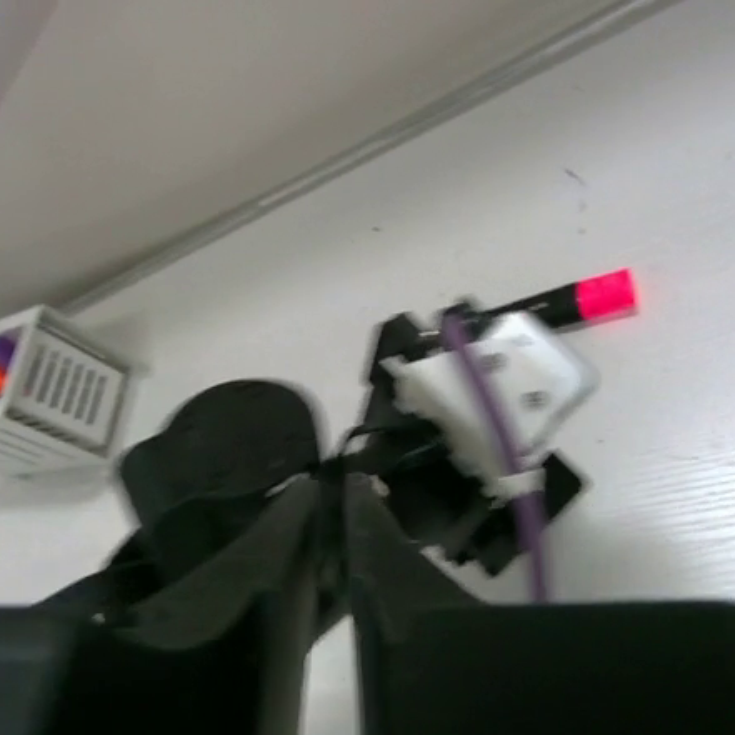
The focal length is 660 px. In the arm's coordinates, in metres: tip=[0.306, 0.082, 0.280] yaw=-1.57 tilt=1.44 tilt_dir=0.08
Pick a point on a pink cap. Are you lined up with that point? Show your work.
Pink cap: at (605, 295)
Spot straight below the gripper: (623, 658)
Gap right in the image ≈ 0.039 m (measured parallel to the ground, though from here the point appears left of the landing spot)
Gap up in the image ≈ 0.203 m
Image right, in the arm's axes = (cos(yaw), sin(yaw)) = (cos(-1.57), sin(-1.57)) = (0.001, -1.000)
Image up, in the arm's axes = (-sin(yaw), cos(yaw)) = (1.000, 0.001)
Move = gap right × image right + gap up × image up = 0.039 × (0.001, -1.000) + 0.203 × (1.000, 0.001) = (0.203, -0.039) m
New position = tip + move = (0.306, 0.082) + (0.203, -0.039) = (0.509, 0.043) m
Distance to move = √(0.203² + (-0.039)²) = 0.207 m
Lined up (within 0.02 m)? 0.207 ≥ 0.02, so no
